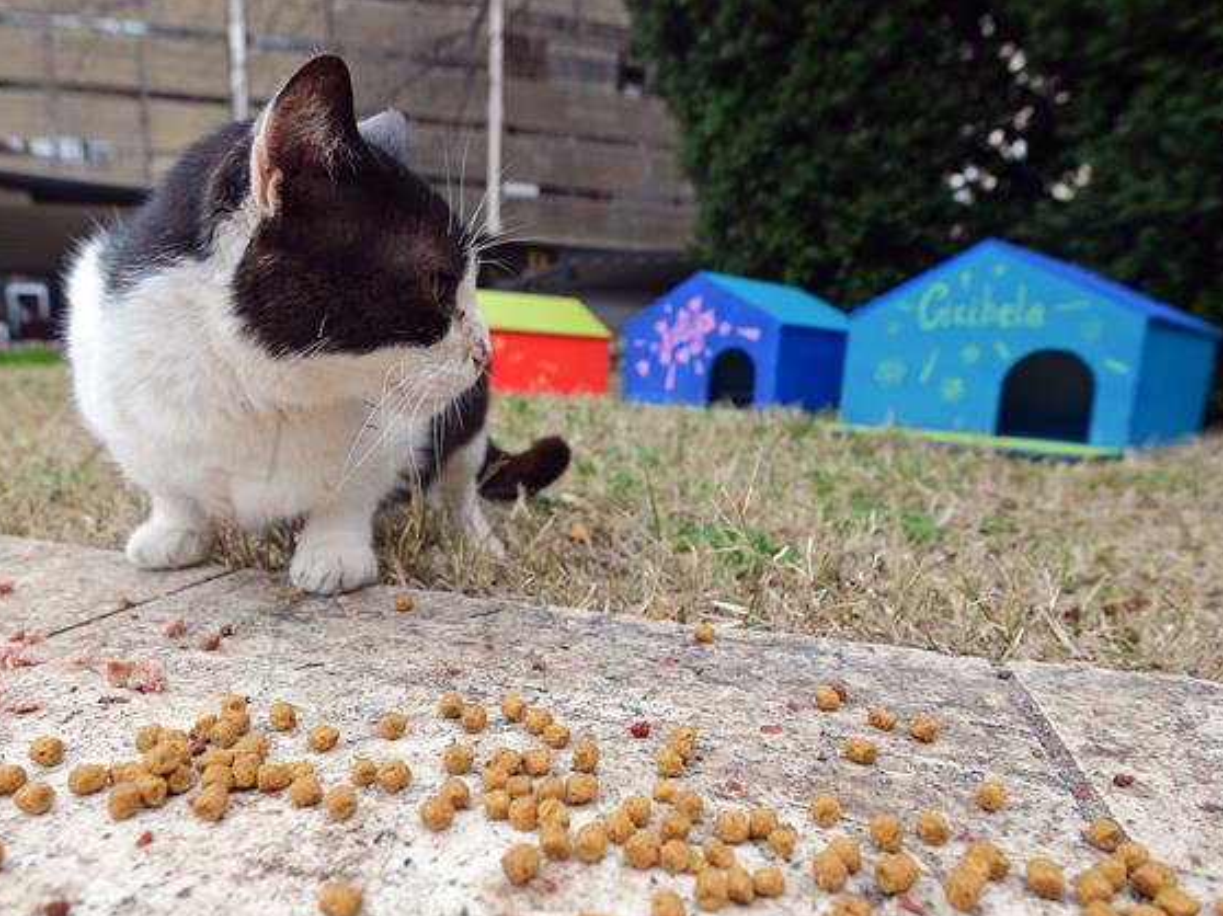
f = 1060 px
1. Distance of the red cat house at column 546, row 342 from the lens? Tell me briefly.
Its depth is about 3.02 metres.
